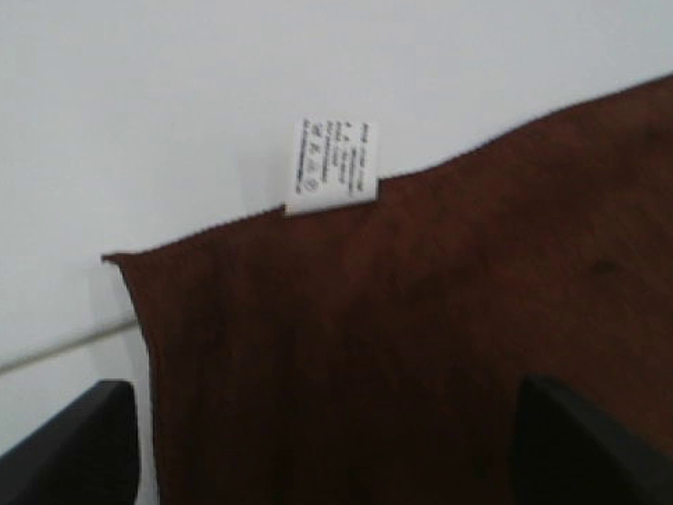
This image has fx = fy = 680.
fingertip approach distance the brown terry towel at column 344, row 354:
84 mm
